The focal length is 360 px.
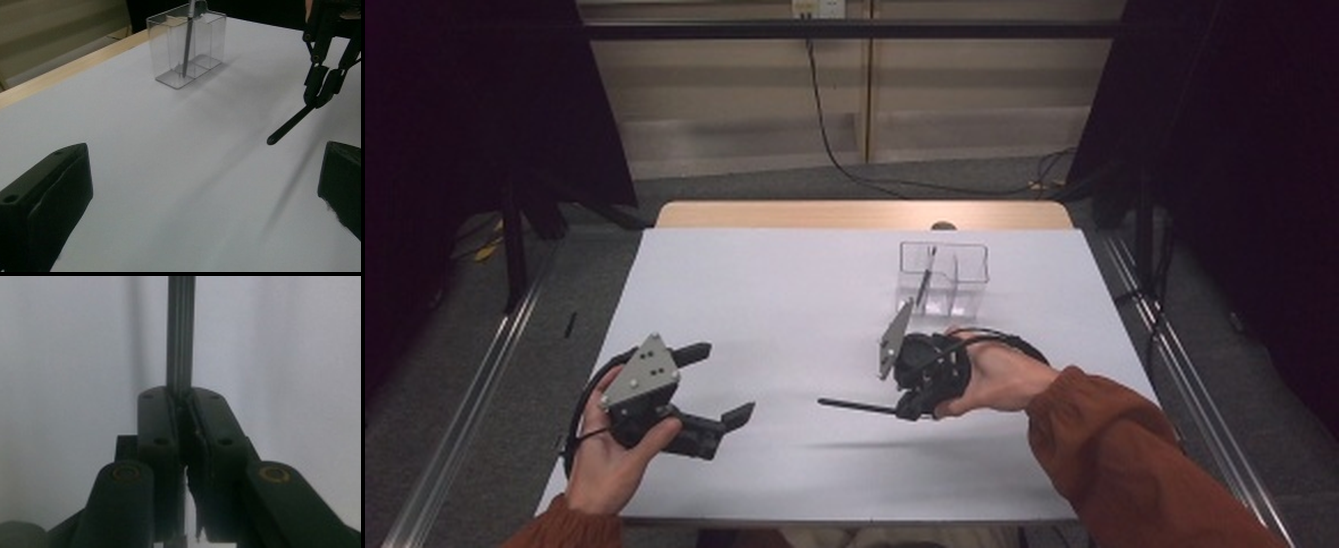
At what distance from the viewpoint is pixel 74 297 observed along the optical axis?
0.16m

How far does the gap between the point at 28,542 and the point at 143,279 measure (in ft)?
0.45

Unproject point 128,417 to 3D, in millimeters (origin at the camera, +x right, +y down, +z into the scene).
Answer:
(-25, 3, 167)

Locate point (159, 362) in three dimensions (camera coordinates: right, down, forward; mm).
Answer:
(-10, -24, 166)

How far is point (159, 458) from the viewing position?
77 mm

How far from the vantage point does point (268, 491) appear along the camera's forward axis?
0.219 ft

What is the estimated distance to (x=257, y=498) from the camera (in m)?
0.07

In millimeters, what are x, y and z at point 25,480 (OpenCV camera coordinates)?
(-75, 33, 167)

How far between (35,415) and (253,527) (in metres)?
0.13

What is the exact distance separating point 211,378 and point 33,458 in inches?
3.68

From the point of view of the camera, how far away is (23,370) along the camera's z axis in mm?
163

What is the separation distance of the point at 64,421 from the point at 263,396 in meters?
0.10

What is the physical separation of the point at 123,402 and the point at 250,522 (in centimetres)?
10.6

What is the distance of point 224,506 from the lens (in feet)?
0.26

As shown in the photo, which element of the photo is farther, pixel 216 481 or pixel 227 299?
pixel 227 299

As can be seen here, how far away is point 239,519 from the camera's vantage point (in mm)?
80

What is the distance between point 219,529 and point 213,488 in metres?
0.01

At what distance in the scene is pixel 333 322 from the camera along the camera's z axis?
16.8 cm

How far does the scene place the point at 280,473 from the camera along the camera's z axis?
7.3 cm

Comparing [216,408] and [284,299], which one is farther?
[284,299]
